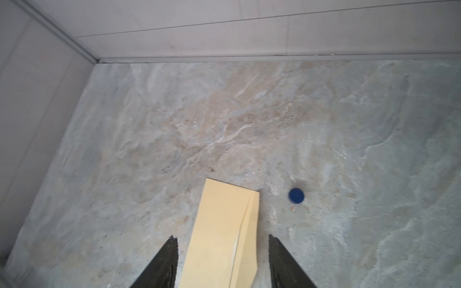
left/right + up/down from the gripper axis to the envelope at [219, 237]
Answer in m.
0.003 to the left and 0.196 down
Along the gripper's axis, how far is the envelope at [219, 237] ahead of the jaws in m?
0.160
